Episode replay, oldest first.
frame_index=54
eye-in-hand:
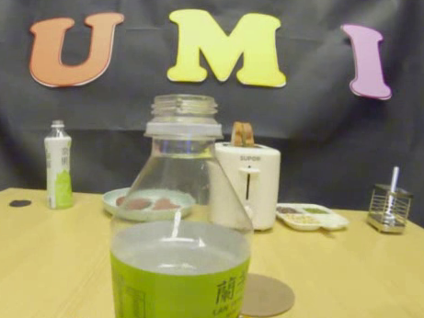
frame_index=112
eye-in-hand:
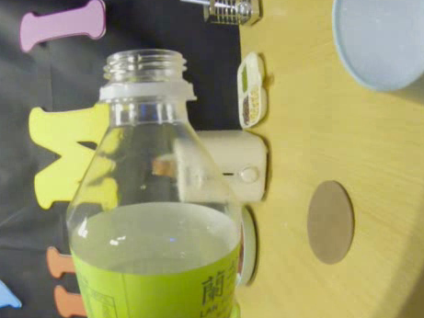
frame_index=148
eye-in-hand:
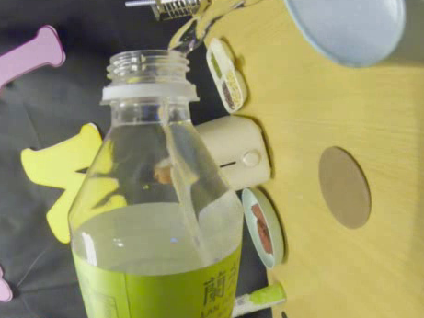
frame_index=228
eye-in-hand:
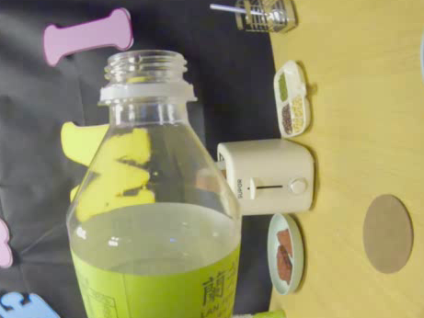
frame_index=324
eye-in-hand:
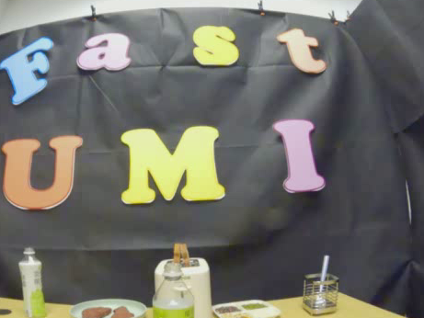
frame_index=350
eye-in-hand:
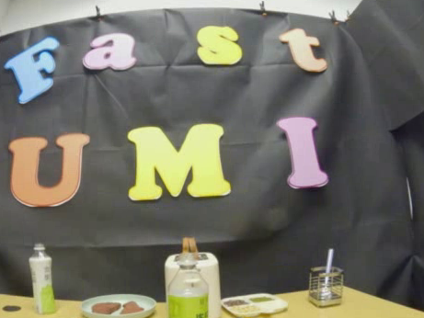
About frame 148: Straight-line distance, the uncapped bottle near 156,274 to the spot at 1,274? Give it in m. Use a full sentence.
The direct distance between the uncapped bottle near 156,274 and the spot at 1,274 works out to 1.093 metres.

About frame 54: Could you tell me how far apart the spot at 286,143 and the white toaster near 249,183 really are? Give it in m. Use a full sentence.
From the spot at 286,143 to the white toaster near 249,183 it is 0.349 metres.

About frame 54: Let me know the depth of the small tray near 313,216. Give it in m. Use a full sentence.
By my estimate, the small tray near 313,216 is 0.607 metres from the camera.

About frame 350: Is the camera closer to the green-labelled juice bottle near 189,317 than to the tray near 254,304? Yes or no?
yes

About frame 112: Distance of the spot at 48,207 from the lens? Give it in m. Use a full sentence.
By my estimate, the spot at 48,207 is 0.781 metres from the camera.

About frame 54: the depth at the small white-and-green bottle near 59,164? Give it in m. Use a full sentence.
The depth of the small white-and-green bottle near 59,164 is 0.553 metres.

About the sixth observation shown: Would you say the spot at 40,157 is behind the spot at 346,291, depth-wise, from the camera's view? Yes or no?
yes

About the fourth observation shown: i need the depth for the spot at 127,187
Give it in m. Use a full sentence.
The distance between the lens and the spot at 127,187 is 0.080 metres.

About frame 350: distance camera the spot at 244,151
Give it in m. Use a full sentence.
The spot at 244,151 sits 1.009 metres from the camera.

